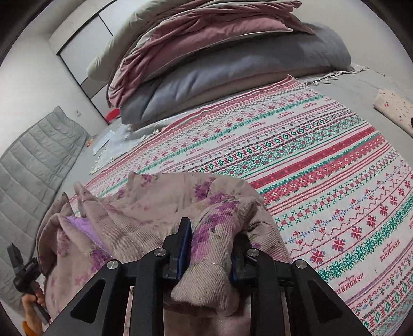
Operator: Find the distance between the surface at <295, 57> and the camera.
(1) 13 inches
(2) 19 inches
Robot: 1
Operator: If I'm looking through this camera, how far away is the surface at <255, 174>?
(1) 15 inches
(2) 5 inches
(3) 26 inches
(4) 9 inches
Robot: 4
Operator: Depth of the surface at <212, 107> from the viewer?
(1) 2 inches
(2) 4 inches
(3) 8 inches
(4) 17 inches
Robot: 4
Operator: For the surface at <319, 268> and the surface at <258, 84>, which is farther from the camera?
(1) the surface at <319, 268>
(2) the surface at <258, 84>
Robot: 2
Operator: What's the depth of the surface at <126, 171> in this frame?
(1) 32 inches
(2) 16 inches
(3) 65 inches
Robot: 2
Operator: Tell me the distance from the viewpoint to the surface at <105, 179>.
(1) 32 inches
(2) 17 inches
Robot: 2
Operator: What's the as-the-crow-flies distance from the surface at <126, 171> to the surface at <255, 174>?
(1) 28 inches
(2) 3 inches
(3) 13 inches
(4) 6 inches
Robot: 3
Operator: How far are the surface at <258, 84> and the surface at <295, 57> from each other?
(1) 7 inches
(2) 3 inches
Robot: 1
